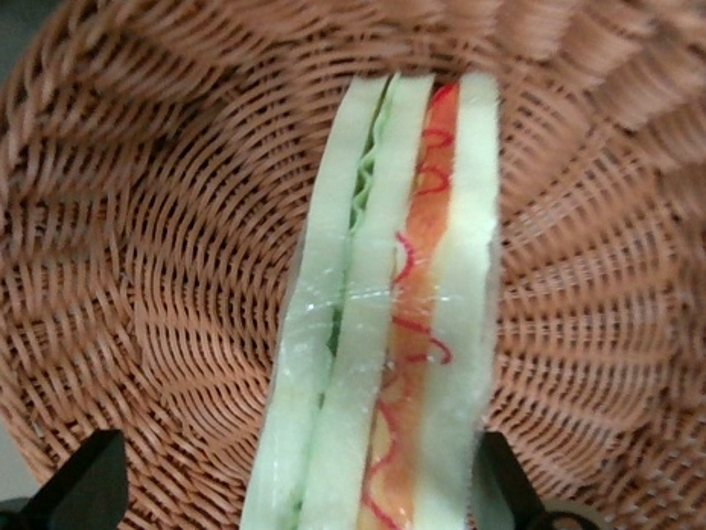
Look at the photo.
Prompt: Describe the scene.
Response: A clear-wrapped sandwich with pale bread sits in a round, brown woven basket. It has a wavy green layer and an orange layer with red squiggles. The dark tips of a gripper reach in at the bottom on both sides.

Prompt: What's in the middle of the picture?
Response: It's a sandwich in clear plastic wrap, with green and orange-red fillings.

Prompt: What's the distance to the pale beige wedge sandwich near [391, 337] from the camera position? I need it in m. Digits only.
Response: 0.148

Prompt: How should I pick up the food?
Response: Grip it gently by its sides so you don't crush it or tear the wrap.

